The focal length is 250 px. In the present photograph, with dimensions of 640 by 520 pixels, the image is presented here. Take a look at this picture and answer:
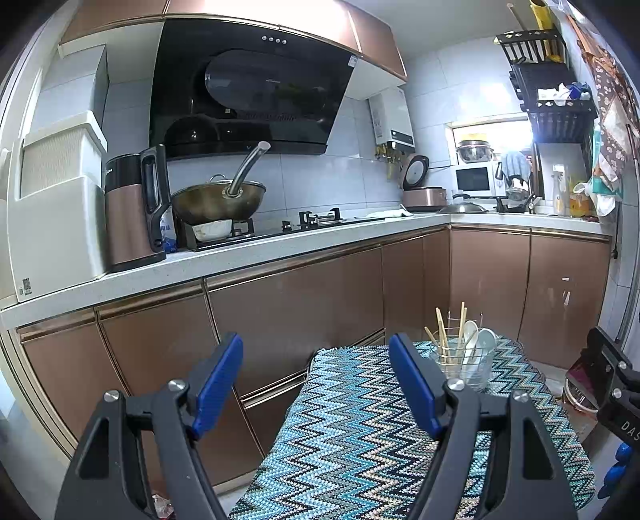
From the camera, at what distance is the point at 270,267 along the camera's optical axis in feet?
1.865

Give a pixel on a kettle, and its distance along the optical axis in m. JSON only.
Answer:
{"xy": [134, 212], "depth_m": 0.411}

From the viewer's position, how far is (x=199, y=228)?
1.886 ft

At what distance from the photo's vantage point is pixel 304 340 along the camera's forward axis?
657mm

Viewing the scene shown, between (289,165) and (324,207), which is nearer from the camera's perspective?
(289,165)

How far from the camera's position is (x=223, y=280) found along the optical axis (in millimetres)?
504

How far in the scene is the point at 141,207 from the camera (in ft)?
1.383

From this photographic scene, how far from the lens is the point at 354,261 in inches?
28.84

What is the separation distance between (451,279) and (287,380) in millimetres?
1014

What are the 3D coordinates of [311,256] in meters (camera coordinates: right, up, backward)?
(-0.012, 0.034, -0.637)

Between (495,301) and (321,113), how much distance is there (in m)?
1.267

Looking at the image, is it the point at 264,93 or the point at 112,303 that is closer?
the point at 112,303

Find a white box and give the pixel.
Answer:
(51, 223)

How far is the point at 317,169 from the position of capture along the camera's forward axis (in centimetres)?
128.1

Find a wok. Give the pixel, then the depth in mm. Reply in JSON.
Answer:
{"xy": [218, 199], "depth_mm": 631}

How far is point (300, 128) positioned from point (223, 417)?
1191mm

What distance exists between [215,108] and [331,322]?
2.883 ft

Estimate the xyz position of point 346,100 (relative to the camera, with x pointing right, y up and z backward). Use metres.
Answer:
(0.200, 1.126, -1.345)

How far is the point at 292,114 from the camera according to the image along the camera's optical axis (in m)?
0.924

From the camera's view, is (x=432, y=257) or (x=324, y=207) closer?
(x=432, y=257)
